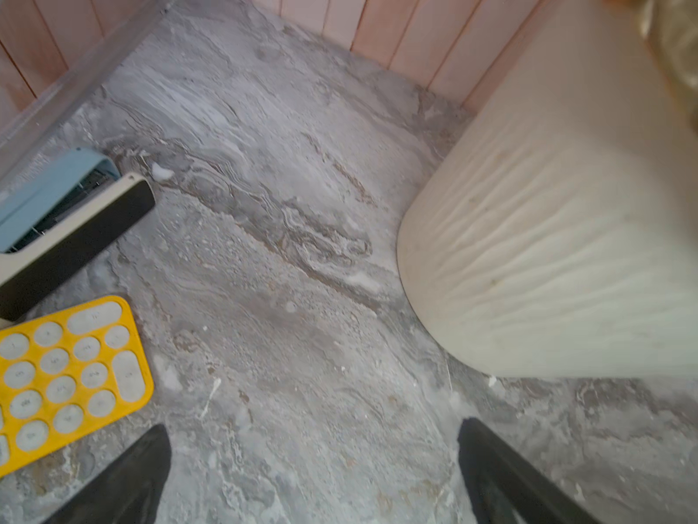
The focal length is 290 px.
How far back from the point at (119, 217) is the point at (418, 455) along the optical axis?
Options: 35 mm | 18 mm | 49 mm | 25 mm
35 mm
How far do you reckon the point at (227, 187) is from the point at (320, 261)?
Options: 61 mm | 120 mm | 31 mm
120 mm
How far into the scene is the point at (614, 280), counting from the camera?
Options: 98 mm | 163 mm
163 mm
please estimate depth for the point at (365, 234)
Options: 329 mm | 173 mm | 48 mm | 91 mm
329 mm
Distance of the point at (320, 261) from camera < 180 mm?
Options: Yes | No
No
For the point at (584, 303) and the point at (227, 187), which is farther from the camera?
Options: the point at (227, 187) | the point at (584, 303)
the point at (227, 187)
